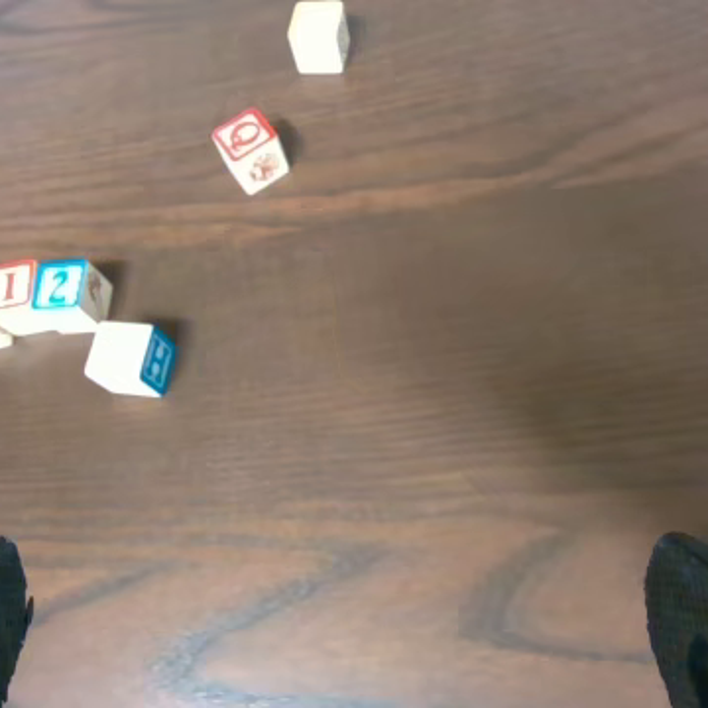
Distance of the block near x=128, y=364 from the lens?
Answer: 0.317 meters
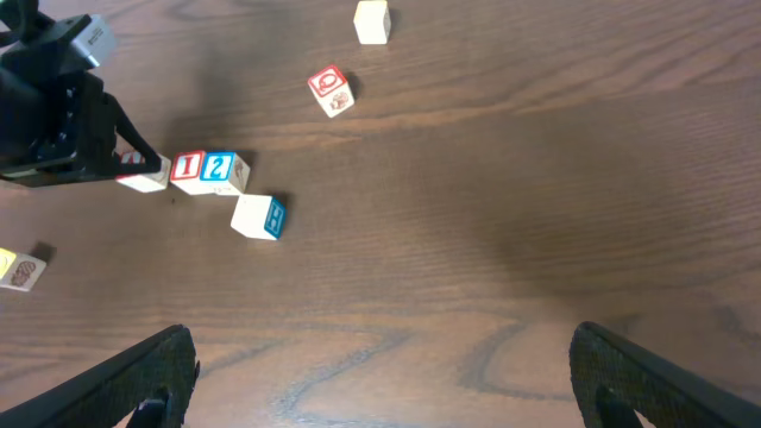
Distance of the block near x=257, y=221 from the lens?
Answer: 0.317 meters
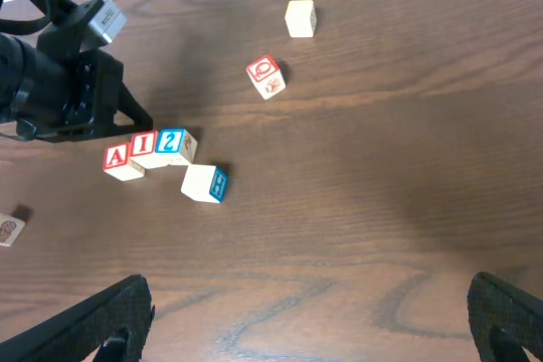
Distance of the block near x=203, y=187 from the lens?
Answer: 0.317 meters
